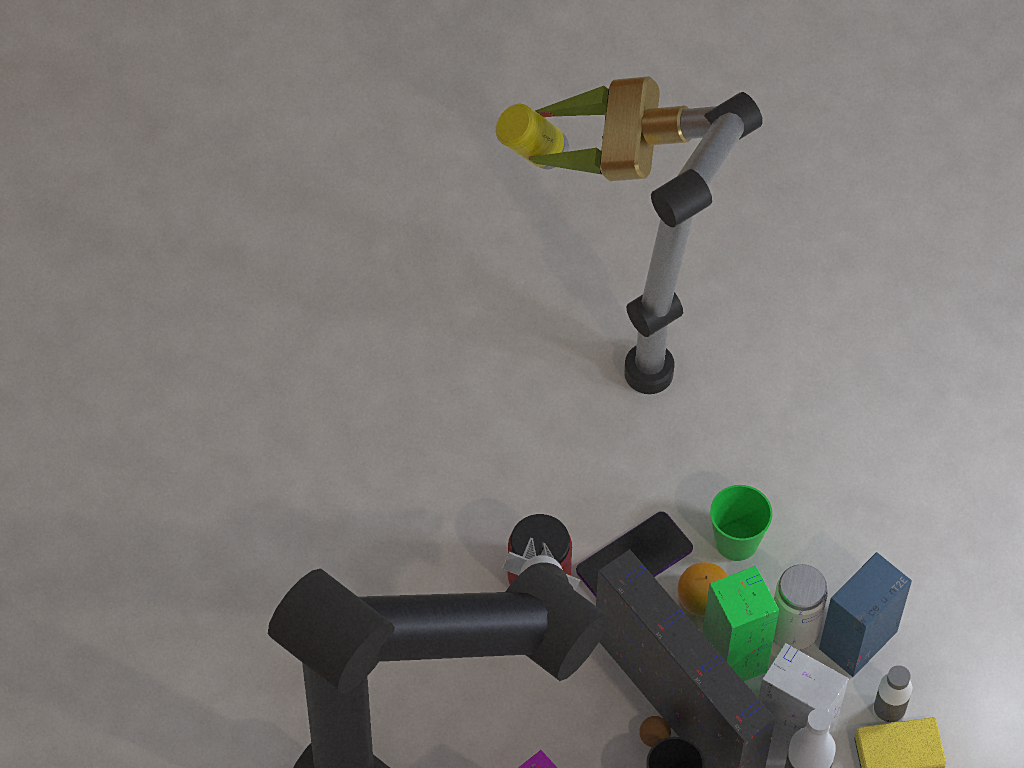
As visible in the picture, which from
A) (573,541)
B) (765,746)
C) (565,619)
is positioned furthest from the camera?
(573,541)

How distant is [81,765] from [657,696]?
30.83 inches

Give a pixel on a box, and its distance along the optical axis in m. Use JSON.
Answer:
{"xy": [800, 691], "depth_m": 3.889}

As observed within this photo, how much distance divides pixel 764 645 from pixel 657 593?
0.607ft

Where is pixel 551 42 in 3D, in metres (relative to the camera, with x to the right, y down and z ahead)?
(0.061, -0.529, 4.592)

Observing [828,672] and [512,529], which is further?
[512,529]

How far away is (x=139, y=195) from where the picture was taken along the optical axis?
444.9 centimetres

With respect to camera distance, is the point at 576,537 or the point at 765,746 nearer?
the point at 765,746

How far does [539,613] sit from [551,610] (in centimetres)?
1.8

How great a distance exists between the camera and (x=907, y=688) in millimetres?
3954

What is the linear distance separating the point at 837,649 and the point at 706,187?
0.680 meters

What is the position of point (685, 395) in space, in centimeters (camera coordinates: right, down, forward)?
(25.1, 1.7, 428.6)

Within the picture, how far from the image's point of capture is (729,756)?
12.748 ft

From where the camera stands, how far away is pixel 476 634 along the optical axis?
3.561 m

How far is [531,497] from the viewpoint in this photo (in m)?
4.204

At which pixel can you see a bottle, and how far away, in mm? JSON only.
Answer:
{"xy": [812, 743], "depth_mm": 3823}

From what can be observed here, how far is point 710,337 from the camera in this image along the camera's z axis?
4.334 metres

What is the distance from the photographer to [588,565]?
13.592ft

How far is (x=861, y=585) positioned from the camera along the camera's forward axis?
3956mm
